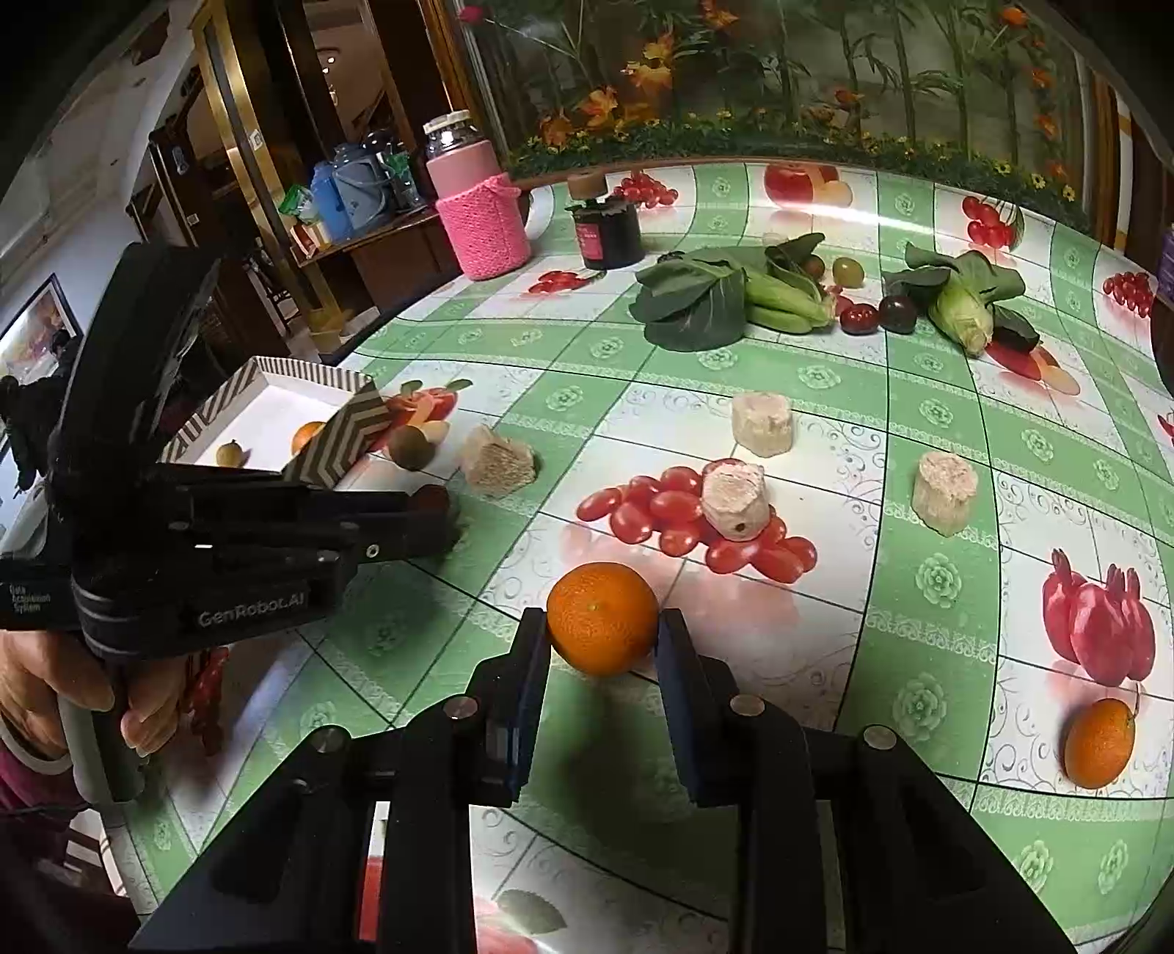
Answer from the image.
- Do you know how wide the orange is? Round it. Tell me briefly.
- It measures about 3 cm.
